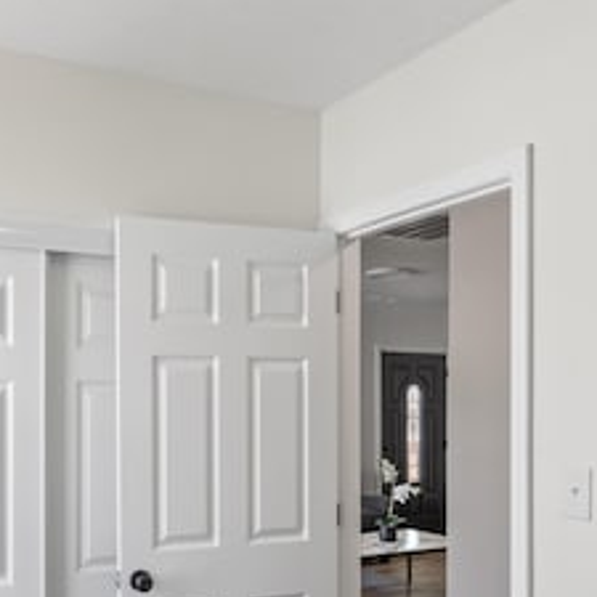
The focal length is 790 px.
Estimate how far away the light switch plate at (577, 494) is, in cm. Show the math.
Edges: (580, 466), (578, 521)
Physical size ≈ 13.0 cm
Size in the image = sqrt((580 - 578)^2 + (521 - 466)^2) = 55 px
Depth = focal length * physical size / size in the image = 790 * 13.0 / 55 = 186.7 cm
